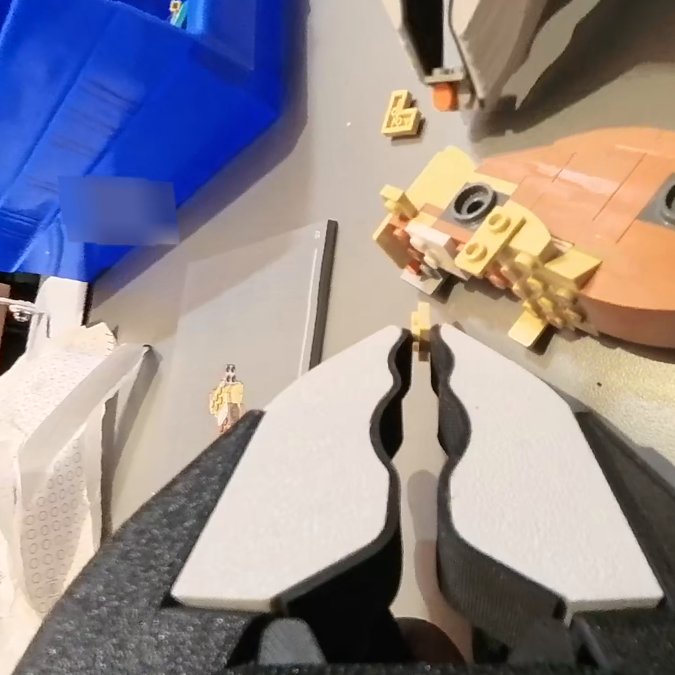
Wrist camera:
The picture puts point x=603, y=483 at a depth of 7 cm.
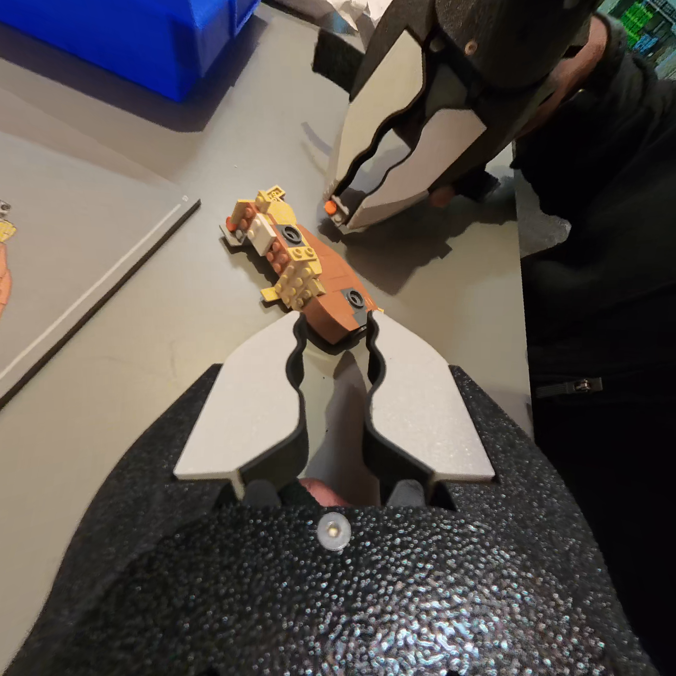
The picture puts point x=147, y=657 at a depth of 4 cm.
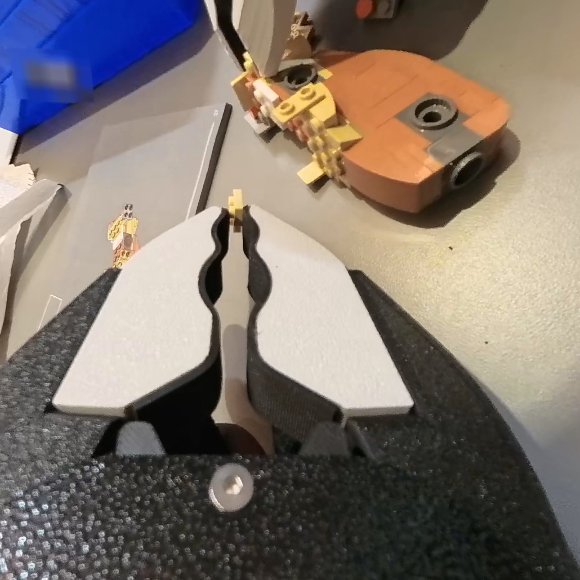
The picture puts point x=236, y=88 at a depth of 14 cm.
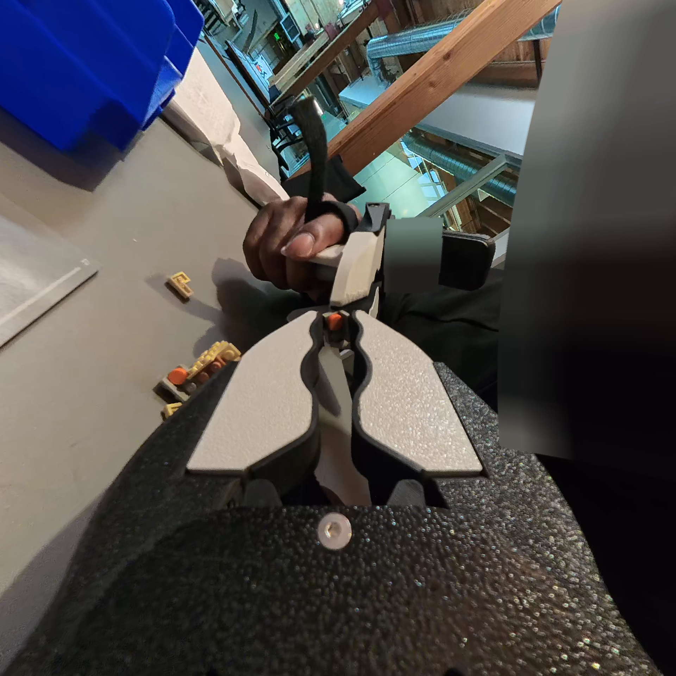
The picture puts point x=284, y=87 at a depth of 485 cm.
